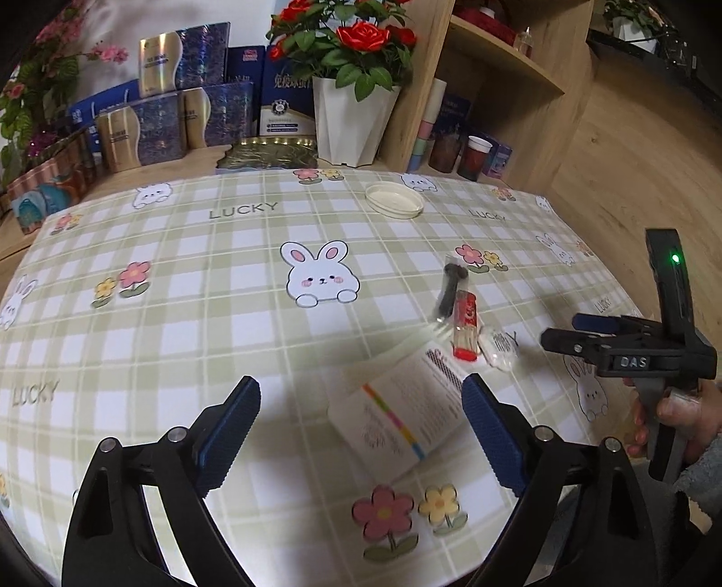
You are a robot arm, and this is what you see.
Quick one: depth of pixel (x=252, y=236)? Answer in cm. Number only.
29.4
